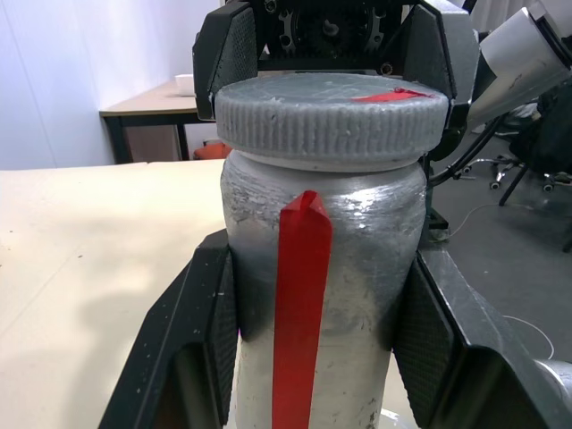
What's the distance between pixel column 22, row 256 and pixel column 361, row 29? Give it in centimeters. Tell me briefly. Approximately 48.3 centimetres.
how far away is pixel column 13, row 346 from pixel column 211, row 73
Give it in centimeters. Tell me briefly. Straight line: 34.1 centimetres.
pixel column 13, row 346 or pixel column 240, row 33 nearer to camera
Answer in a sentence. Pixel column 240, row 33 is closer to the camera.
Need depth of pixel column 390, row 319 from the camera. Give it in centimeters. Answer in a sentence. Pixel column 390, row 319 sits about 7.6 centimetres away.
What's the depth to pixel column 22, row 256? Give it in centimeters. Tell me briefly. Depth: 43.3 centimetres.
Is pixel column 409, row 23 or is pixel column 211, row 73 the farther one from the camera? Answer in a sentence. It would be pixel column 409, row 23.
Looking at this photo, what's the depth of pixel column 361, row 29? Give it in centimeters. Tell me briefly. Roughly 13.6 centimetres.
